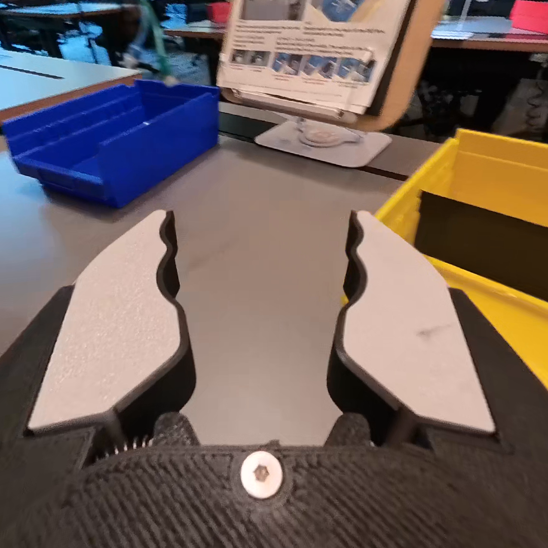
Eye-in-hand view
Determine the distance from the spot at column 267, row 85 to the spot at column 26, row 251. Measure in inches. I'd say 16.6 in.
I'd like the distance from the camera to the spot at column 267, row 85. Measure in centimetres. That's 52.9 cm.
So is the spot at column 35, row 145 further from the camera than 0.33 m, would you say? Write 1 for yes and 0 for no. 1
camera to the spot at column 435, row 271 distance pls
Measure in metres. 0.097 m.
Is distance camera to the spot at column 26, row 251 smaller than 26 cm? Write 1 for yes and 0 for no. 0
